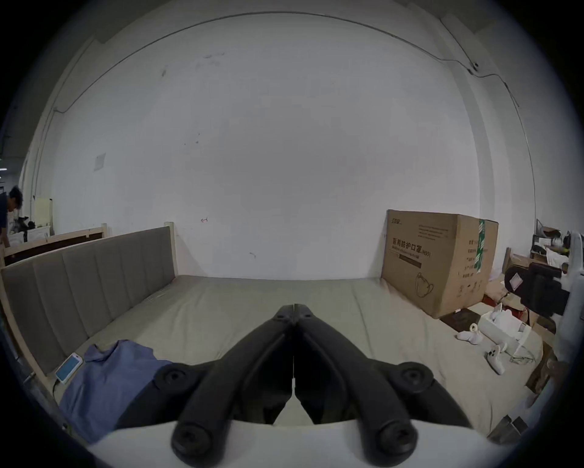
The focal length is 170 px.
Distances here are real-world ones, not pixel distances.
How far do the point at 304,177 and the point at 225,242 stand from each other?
654 millimetres

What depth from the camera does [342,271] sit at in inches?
45.15

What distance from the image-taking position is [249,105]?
0.948 metres

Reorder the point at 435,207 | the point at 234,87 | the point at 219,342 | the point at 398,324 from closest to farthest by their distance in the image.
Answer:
the point at 219,342
the point at 398,324
the point at 234,87
the point at 435,207

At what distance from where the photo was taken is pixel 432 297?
0.627 metres

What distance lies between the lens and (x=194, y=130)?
0.954 meters

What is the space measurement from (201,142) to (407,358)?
5.122ft

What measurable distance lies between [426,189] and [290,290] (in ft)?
4.161

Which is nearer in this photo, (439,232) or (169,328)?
(169,328)

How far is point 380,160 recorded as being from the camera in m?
1.040

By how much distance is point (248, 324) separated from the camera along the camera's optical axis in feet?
2.047

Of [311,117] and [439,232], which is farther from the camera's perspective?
[311,117]

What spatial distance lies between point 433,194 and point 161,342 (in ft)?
6.169

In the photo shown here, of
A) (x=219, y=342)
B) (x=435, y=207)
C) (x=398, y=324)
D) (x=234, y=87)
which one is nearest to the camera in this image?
(x=219, y=342)

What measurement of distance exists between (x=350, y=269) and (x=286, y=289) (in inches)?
18.68

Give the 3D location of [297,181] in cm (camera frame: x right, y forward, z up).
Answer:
(3.1, 104.6, 33.1)

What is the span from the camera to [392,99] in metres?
0.948

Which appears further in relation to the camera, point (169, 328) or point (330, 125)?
point (330, 125)

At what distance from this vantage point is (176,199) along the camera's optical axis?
3.348 feet

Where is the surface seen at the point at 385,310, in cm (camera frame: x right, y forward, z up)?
(45.2, 70.7, -36.7)

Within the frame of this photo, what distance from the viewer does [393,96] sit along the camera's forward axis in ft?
3.094

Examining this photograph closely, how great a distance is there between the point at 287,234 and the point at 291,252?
0.118 metres

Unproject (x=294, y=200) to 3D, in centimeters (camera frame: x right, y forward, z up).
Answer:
(1.4, 106.4, 21.1)
